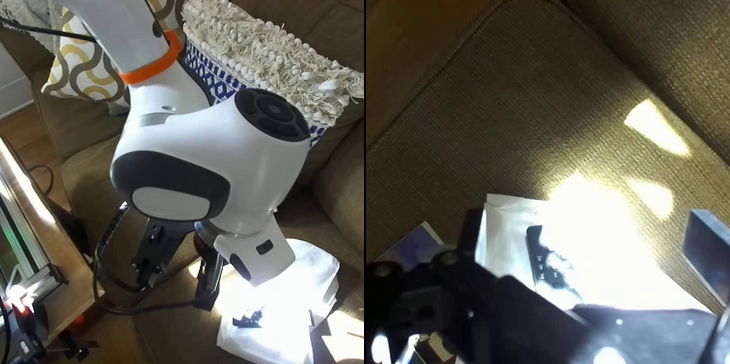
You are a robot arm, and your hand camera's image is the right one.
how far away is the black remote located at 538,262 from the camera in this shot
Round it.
0.38 m
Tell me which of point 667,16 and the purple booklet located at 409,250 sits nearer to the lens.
point 667,16
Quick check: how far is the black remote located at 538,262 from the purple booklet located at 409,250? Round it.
0.16 m
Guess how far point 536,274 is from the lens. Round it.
0.38 m
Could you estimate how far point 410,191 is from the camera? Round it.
0.42 m
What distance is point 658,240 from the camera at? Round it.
0.39 m
